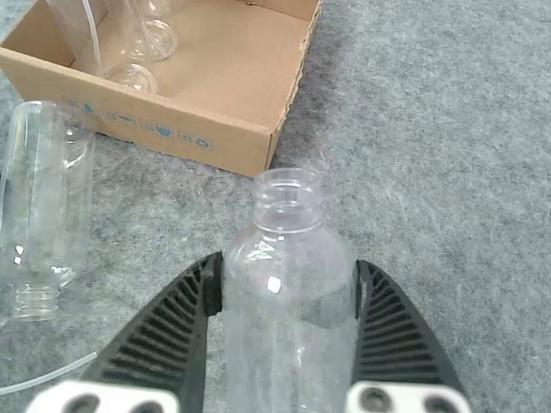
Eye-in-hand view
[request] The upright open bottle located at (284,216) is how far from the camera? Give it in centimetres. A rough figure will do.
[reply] Estimated at 14 cm.
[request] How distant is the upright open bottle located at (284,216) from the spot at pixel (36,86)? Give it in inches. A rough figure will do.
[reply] Somewhere around 7 in.
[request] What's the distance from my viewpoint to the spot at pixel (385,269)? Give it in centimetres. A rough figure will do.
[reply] The spot at pixel (385,269) sits about 23 cm away.
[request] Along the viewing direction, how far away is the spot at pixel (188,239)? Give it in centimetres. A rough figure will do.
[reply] Roughly 23 cm.
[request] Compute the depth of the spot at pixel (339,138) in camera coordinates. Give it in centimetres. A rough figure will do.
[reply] That's 27 cm.
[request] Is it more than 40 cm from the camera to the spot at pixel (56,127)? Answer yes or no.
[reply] no
